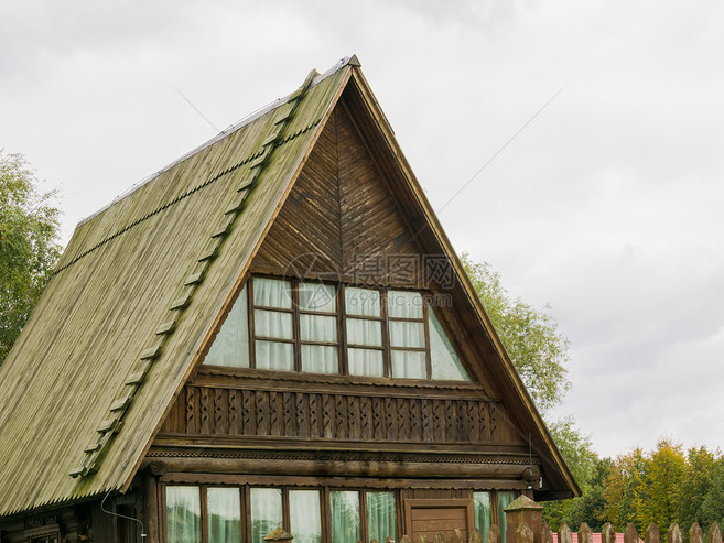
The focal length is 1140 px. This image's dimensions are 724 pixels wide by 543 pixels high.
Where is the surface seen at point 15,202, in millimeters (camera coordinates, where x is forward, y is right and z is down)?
(33962, -10282, -2063)

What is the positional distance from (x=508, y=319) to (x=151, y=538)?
3330cm

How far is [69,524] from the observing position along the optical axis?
55.2 feet

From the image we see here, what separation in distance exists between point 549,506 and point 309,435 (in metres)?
52.2

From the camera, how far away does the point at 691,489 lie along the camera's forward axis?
70620mm

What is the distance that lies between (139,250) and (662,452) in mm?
60447

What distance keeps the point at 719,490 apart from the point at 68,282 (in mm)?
50042

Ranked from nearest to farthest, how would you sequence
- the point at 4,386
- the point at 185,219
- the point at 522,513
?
the point at 522,513
the point at 185,219
the point at 4,386

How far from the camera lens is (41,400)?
19780 mm

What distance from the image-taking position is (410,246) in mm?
17969

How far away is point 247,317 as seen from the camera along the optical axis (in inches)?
639

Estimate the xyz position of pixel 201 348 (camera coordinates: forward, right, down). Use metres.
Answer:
(14.72, -2.08, 1.00)

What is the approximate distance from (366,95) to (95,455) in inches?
262

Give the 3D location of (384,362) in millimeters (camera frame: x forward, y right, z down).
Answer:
(17361, 336, 1394)

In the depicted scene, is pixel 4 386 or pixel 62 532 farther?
pixel 4 386

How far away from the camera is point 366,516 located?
16591 millimetres

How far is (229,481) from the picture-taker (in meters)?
15.4

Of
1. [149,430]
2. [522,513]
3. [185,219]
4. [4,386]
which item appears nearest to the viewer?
[522,513]

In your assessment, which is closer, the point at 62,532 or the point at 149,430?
the point at 149,430

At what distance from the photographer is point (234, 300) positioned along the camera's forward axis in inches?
618

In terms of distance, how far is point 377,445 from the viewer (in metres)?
16.8

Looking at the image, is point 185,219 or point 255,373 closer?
point 255,373

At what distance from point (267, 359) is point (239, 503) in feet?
6.86
